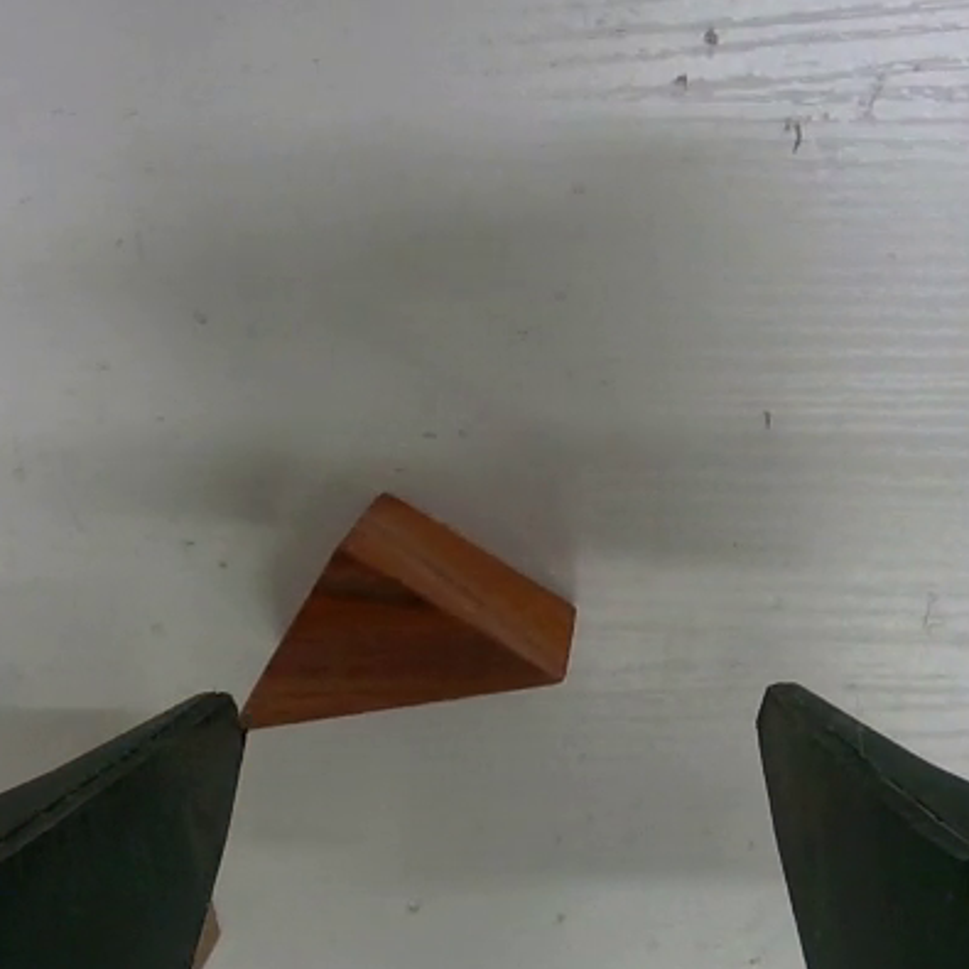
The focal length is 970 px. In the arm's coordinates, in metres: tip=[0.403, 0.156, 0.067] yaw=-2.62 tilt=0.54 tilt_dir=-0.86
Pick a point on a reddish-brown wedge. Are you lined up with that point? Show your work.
Reddish-brown wedge: pixel (410, 631)
Spot straight below the gripper: (505, 685)
Gap right in the image: about -0.014 m
Gap up in the image: about 0.009 m
Image right, in the arm's axes = (cos(yaw), sin(yaw)) = (cos(-2.62), sin(-2.62)) = (-0.867, -0.498)
Image up, in the arm's axes = (-sin(yaw), cos(yaw)) = (0.498, -0.867)
Move = gap right * image right + gap up * image up = -0.014 * (-0.867, -0.498) + 0.009 * (0.498, -0.867) = (0.017, -0.001) m
New position = tip + move = (0.403, 0.156) + (0.017, -0.001) = (0.420, 0.155) m
Distance to move = sqrt(0.017^2 + (-0.001)^2) = 0.017 m
Lined up (within 0.02 m)? 0.017 < 0.02, so yes
